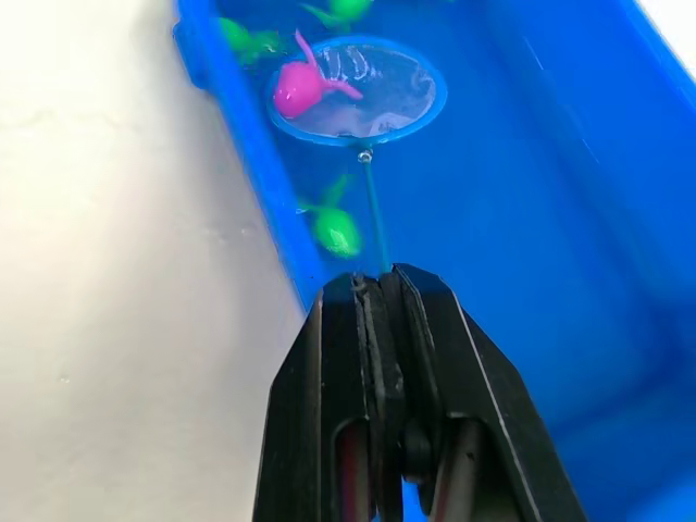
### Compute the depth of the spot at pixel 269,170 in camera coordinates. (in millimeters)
128 millimeters

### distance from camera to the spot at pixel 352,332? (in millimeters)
66 millimeters

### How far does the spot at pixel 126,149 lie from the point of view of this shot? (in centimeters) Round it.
19 centimeters

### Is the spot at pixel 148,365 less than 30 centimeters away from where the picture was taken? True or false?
true

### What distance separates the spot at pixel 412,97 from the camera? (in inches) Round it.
7 inches

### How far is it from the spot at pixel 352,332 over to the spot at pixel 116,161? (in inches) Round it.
7 inches

